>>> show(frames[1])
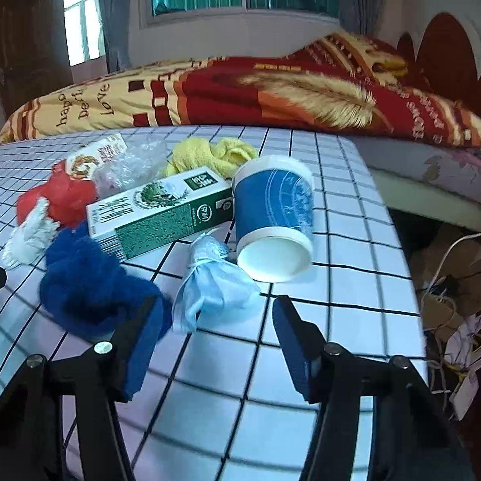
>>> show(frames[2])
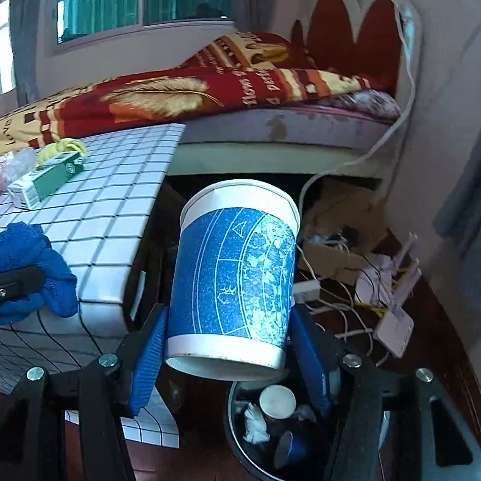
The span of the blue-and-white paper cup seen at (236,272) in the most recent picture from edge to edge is 5 centimetres.
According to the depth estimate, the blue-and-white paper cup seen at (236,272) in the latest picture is 10 centimetres from the camera.
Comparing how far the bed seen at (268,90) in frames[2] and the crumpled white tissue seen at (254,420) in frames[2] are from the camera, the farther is the bed.
